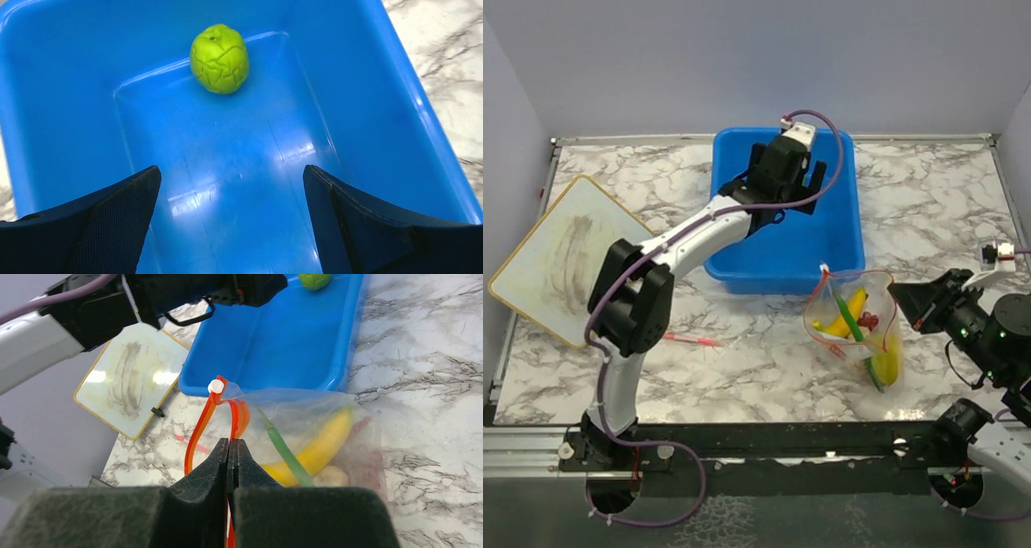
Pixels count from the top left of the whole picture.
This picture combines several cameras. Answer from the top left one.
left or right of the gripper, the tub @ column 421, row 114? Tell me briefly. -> Confirmed: right.
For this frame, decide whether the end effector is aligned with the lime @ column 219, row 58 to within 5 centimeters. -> Yes.
